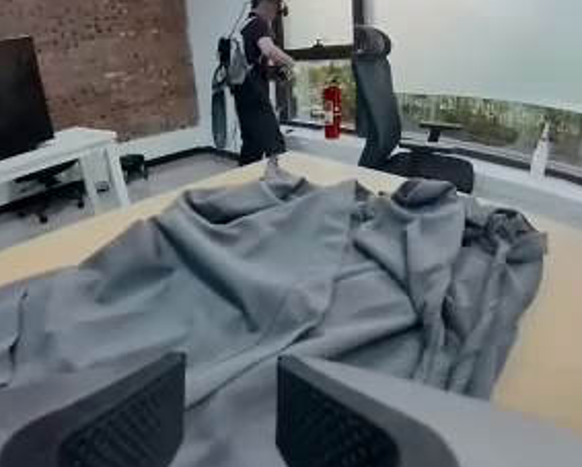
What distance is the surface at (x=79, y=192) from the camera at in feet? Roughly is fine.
Roughly 8 feet
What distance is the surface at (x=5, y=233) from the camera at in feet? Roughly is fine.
Roughly 6 feet
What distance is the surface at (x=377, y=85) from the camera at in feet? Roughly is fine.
Roughly 5 feet
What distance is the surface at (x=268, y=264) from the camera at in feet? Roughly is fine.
Roughly 1 foot
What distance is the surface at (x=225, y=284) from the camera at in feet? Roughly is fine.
Roughly 1 foot
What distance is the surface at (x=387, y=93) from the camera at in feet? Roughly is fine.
Roughly 5 feet
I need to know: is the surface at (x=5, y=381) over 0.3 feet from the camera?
Yep
